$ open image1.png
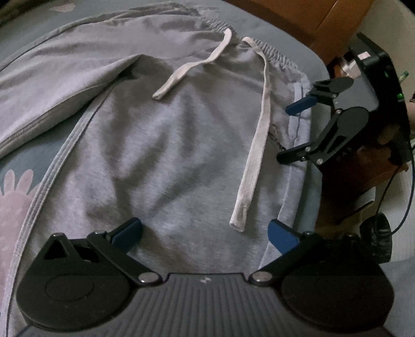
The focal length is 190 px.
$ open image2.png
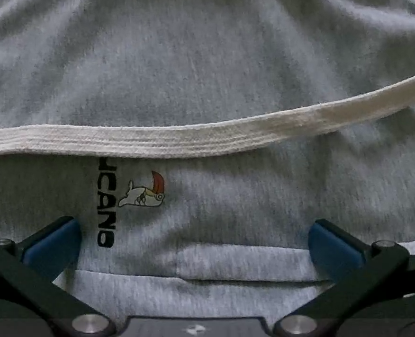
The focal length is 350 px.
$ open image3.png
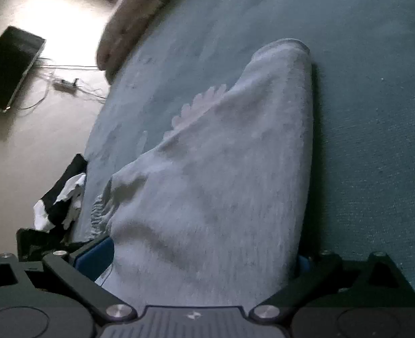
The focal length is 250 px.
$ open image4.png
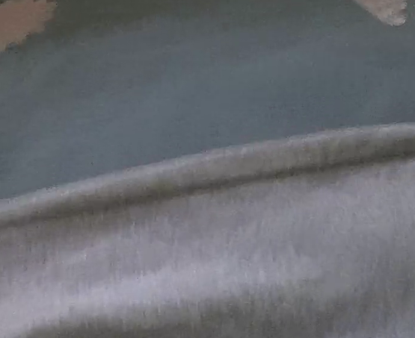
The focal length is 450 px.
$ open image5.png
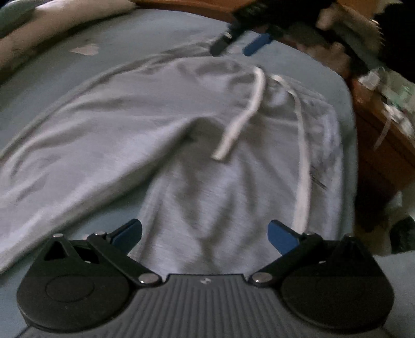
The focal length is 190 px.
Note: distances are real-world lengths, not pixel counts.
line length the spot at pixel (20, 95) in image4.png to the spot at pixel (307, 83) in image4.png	0.201 m
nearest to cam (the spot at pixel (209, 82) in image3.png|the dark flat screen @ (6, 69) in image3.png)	the spot at pixel (209, 82) in image3.png
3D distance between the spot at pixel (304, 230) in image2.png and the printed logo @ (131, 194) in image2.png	0.074 m
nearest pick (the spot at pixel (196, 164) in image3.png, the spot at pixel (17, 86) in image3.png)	the spot at pixel (196, 164) in image3.png
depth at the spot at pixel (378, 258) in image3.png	0.075 m
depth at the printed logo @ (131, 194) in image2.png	0.146 m
